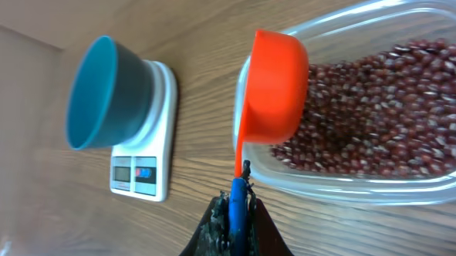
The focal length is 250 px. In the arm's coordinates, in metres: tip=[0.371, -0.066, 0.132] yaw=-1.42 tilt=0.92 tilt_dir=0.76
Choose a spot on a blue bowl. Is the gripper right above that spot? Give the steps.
Blue bowl: at (112, 88)
Where the gripper would land: (349, 201)
Offset right in the picture ≈ -0.236 m
Offset up in the picture ≈ 0.127 m
Picture right, in the arm's axes = (cos(yaw), sin(yaw)) = (cos(-1.42), sin(-1.42)) = (0.150, -0.989)
Picture up, in the arm's axes = (-sin(yaw), cos(yaw)) = (0.989, 0.150)
Move = offset right · picture right + offset up · picture up = -0.236 · (0.150, -0.989) + 0.127 · (0.989, 0.150) = (0.090, 0.252) m
Goal = tip + move = (0.371, -0.066) + (0.090, 0.252) = (0.461, 0.186) m
Length of the move = √(0.090² + 0.252²) = 0.268 m
Lined up (within 0.02 m)? 0.268 ≥ 0.02, so no
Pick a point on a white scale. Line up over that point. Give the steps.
White scale: at (141, 156)
Where the gripper would land: (349, 201)
Offset right in the picture ≈ -0.295 m
Offset up in the picture ≈ 0.059 m
Picture right, in the arm's axes = (cos(yaw), sin(yaw)) = (cos(-1.42), sin(-1.42)) = (0.150, -0.989)
Picture up, in the arm's axes = (-sin(yaw), cos(yaw)) = (0.989, 0.150)
Move = offset right · picture right + offset up · picture up = -0.295 · (0.150, -0.989) + 0.059 · (0.989, 0.150) = (0.014, 0.301) m
Goal = tip + move = (0.371, -0.066) + (0.014, 0.301) = (0.385, 0.235) m
Length of the move = √(0.014² + 0.301²) = 0.301 m
Lined up already (within 0.02 m)? 0.301 ≥ 0.02, so no
